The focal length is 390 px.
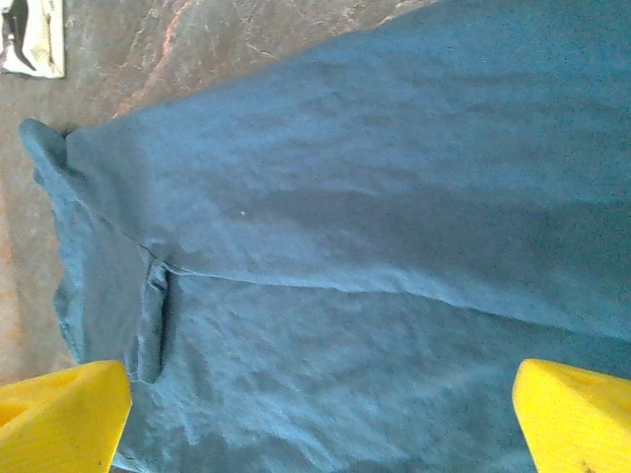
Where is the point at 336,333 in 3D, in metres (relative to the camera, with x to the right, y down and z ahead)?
(0.009, 0.054, 0.209)

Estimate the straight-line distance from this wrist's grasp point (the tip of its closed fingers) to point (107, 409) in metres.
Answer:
0.049

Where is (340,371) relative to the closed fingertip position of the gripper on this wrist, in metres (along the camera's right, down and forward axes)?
(0.011, 0.040, 0.117)

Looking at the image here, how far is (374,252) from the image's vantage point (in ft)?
0.617

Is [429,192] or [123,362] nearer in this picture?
[429,192]

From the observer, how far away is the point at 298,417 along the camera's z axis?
0.234 m

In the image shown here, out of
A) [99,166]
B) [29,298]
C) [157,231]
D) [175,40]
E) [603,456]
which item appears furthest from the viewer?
[29,298]

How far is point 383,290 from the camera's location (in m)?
0.188

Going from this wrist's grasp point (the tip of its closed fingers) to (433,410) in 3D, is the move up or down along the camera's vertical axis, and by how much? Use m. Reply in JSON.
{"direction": "down", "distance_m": 0.048}

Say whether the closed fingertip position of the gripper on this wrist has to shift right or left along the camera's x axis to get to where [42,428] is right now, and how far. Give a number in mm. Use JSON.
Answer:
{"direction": "left", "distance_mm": 48}

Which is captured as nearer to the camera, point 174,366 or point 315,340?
point 315,340

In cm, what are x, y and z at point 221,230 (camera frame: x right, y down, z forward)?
(-6.6, -0.2, 25.7)

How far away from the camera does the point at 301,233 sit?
215mm

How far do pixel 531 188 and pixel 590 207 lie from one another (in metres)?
0.020

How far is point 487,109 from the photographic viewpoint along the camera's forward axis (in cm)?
15.0

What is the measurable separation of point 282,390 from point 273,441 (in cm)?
4.1

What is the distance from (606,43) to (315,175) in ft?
0.421

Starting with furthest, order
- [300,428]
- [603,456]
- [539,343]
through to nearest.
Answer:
[300,428] → [539,343] → [603,456]

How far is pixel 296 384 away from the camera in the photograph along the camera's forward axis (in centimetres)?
23.2

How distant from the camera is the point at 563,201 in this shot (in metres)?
0.138

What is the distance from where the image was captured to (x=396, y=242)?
18.0 centimetres

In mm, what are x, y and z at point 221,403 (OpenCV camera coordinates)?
(-72, 125, 282)

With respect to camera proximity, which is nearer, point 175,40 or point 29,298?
point 175,40

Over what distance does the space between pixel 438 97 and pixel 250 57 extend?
0.119 metres

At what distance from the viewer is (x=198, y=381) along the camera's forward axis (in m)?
0.297

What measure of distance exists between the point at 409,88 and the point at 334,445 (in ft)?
0.639

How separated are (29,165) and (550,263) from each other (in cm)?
56.6
